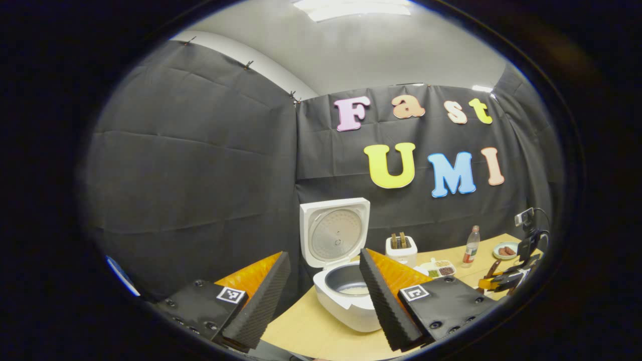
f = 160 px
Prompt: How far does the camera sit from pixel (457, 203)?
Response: ~0.740 m

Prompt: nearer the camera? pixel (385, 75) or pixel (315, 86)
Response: Pixel (385, 75)

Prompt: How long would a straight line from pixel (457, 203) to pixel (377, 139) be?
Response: ~0.735 m

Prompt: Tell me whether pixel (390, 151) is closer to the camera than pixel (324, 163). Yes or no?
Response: Yes

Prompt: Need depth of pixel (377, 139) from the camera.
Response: ~1.015 m

